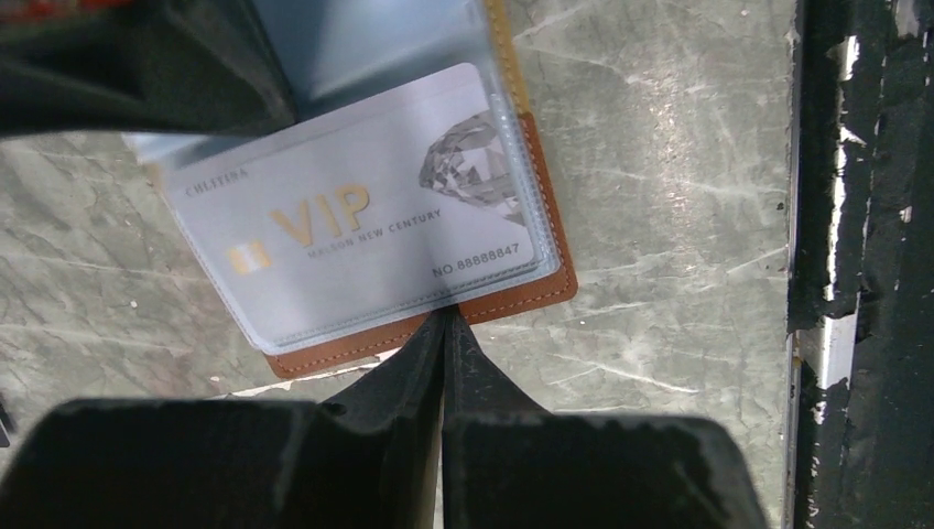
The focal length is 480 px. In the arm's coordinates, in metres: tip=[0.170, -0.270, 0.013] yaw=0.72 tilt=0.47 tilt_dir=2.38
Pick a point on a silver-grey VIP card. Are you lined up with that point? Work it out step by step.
Silver-grey VIP card: at (358, 223)
Spot straight below the gripper: (447, 314)
Error right in the image: about -0.023 m
Error up in the image: about 0.036 m
Image right, in the arm's axes = (cos(yaw), sin(yaw)) = (cos(0.72), sin(0.72)) = (0.752, 0.659)
Image up, in the arm's axes = (-sin(yaw), cos(yaw)) = (-0.659, 0.752)
Move = error right * image right + error up * image up = -0.023 * (0.752, 0.659) + 0.036 * (-0.659, 0.752) = (-0.041, 0.012) m
New position = tip + move = (0.170, -0.270) + (-0.041, 0.012) = (0.129, -0.258) m
Length of the move = sqrt((-0.041)^2 + 0.012^2) = 0.043 m
Lined up (within 0.02 m)? 0.043 >= 0.02, so no
